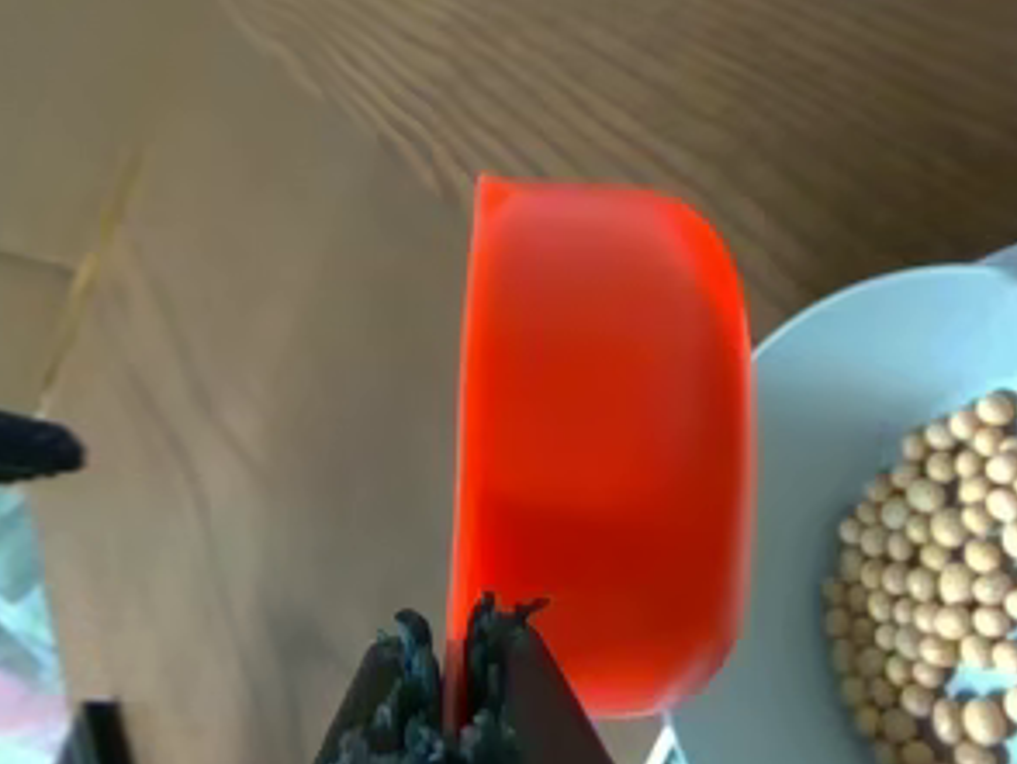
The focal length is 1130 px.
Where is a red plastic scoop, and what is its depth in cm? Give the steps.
Location: (607, 478)
Edge pixels: (461, 441), (748, 456)
Size in the image = √((748 − 461)² + (456 − 441)²) = 287 px
Physical size ≈ 3.0 cm
Distance = focal length × physical size / size in the image = 1130 × 3.0 / 287 = 11.8 cm
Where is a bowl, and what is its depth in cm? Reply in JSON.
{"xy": [935, 337], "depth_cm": 22.0}
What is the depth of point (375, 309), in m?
0.535
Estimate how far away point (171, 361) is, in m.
0.741
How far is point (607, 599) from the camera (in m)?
0.110
